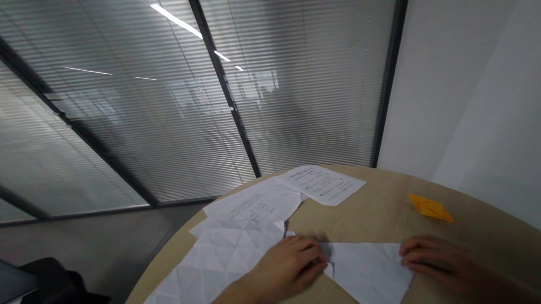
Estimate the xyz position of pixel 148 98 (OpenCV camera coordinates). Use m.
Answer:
(-0.797, -0.463, 1.230)

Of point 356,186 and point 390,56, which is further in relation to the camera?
point 390,56

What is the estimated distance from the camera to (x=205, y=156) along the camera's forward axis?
1.527 metres

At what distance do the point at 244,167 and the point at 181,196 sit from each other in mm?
790

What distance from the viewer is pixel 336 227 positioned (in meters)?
0.373

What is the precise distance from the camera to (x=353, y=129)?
1.377 metres

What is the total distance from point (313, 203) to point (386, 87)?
4.093 feet

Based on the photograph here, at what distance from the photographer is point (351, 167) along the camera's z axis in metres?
0.680

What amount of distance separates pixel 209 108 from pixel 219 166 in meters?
0.666

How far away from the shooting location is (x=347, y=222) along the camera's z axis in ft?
1.249

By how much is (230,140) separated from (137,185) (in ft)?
3.558

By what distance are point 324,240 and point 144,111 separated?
1.500 meters

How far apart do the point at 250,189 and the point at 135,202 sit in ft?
5.986

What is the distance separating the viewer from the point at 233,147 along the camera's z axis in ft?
5.034

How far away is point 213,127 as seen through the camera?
134.6cm

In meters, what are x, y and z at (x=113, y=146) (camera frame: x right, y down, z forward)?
(-1.243, -0.049, 1.489)

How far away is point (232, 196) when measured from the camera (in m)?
0.602

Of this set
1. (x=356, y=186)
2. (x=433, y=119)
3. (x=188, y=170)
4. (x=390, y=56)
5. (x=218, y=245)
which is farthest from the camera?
(x=188, y=170)

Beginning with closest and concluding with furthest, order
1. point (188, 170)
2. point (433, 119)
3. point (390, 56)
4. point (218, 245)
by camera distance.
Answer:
point (218, 245) < point (433, 119) < point (390, 56) < point (188, 170)

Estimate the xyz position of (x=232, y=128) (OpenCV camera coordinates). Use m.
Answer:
(-0.294, -0.242, 1.358)

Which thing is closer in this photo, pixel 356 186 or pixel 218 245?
pixel 218 245

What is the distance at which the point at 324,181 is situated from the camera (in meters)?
0.591
